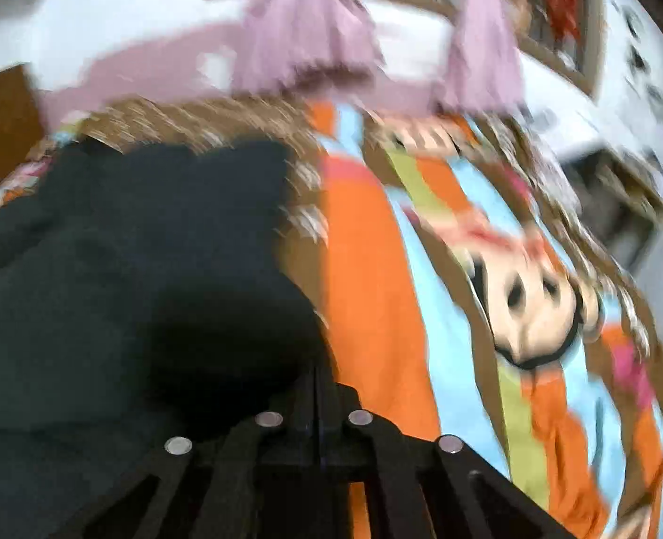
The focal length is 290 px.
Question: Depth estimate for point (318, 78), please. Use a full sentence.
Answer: In this image, the depth of point (318, 78) is roughly 85.3 cm.

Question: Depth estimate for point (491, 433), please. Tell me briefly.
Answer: By my estimate, point (491, 433) is 16.8 cm from the camera.

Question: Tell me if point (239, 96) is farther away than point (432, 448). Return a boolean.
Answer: true

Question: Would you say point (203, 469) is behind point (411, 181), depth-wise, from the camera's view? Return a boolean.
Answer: false

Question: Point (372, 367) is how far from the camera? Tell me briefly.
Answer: Measured from the camera, point (372, 367) is 17.5 cm away.

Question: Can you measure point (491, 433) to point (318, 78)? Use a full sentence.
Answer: The direct distance between point (491, 433) and point (318, 78) works out to 106.1 cm.

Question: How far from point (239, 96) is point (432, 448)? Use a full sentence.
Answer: A straight line from point (432, 448) to point (239, 96) would be 99.5 cm long.

